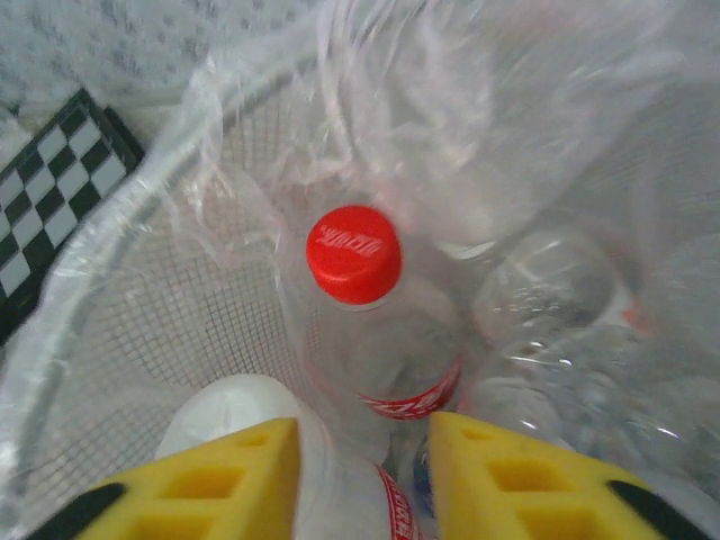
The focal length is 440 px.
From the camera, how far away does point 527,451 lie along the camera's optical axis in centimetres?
7.2

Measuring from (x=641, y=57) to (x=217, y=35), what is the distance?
19.33 inches

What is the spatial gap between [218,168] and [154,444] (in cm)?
8.9

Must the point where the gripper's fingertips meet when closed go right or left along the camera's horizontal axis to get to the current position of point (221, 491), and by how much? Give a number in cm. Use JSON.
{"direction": "left", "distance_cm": 2.4}

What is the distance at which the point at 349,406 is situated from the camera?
226 mm

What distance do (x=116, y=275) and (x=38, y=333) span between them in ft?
0.077

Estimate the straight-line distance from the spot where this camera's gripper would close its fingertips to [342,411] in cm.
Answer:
13.8

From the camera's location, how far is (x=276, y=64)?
115 mm

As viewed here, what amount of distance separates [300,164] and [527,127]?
0.209 feet

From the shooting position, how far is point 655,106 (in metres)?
0.112

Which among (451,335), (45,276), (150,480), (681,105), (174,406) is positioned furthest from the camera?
(45,276)

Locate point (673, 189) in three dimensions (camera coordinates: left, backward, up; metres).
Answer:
(-0.104, -0.145, 0.027)

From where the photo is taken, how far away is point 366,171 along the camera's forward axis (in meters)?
0.129

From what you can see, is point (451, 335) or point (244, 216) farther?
point (451, 335)

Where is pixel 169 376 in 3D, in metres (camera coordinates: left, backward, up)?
(0.062, -0.141, -0.034)

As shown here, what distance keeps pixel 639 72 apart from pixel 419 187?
6.1cm

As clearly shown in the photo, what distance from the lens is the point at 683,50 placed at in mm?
99

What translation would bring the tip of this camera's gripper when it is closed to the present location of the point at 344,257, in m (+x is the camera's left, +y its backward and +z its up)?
(0.006, -0.042, 0.040)

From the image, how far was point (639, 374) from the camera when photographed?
0.142 m

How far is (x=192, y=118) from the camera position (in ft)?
0.388

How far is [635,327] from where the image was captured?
0.499 ft

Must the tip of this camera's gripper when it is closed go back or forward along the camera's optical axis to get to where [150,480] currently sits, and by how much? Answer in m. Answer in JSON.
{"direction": "back", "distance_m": 0.028}

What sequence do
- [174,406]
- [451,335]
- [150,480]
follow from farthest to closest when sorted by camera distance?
[451,335]
[174,406]
[150,480]

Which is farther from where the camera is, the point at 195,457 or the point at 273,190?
the point at 273,190

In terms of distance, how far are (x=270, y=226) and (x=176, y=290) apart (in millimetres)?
35

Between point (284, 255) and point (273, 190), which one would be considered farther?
point (284, 255)

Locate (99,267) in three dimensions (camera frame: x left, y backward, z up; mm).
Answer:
(71, -118, 1)
